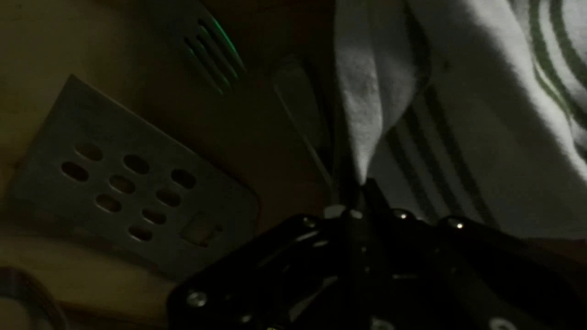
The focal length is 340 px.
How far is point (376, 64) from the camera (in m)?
0.14
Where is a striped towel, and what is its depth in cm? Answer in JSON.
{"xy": [449, 167], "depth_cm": 16.4}
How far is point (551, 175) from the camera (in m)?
0.14
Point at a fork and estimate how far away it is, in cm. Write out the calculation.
Pixel: (192, 30)
Edge pixels: (180, 52), (216, 21)
Size in pixels = √((216 − 180)² + (52 − 21)²) = 48 px
Physical size ≈ 2.6 cm
Depth = focal length × physical size / size in pixels = 340 × 2.6 / 48 = 18.4 cm
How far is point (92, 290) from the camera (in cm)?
24.9
